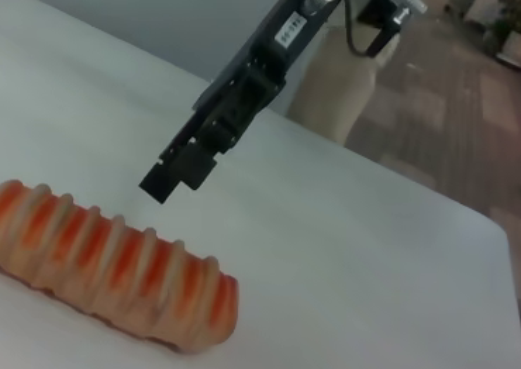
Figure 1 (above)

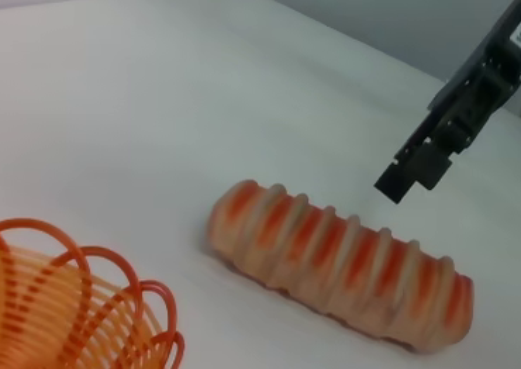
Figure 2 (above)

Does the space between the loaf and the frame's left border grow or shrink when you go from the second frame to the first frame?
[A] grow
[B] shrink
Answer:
[B] shrink
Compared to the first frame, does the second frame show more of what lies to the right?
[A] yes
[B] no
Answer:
[B] no
